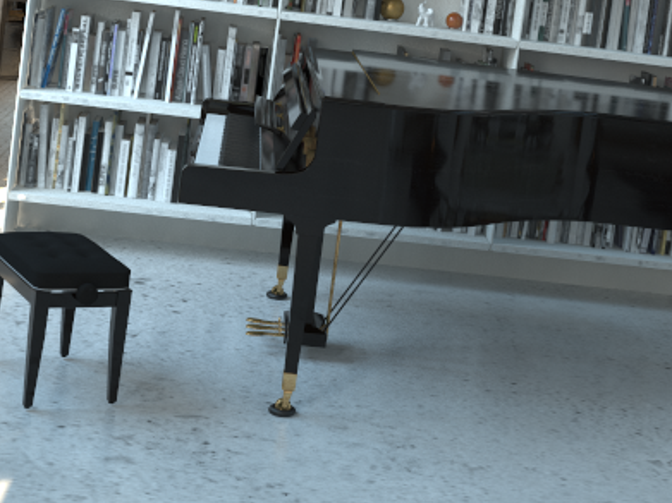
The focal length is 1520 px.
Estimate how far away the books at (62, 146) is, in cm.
539.1
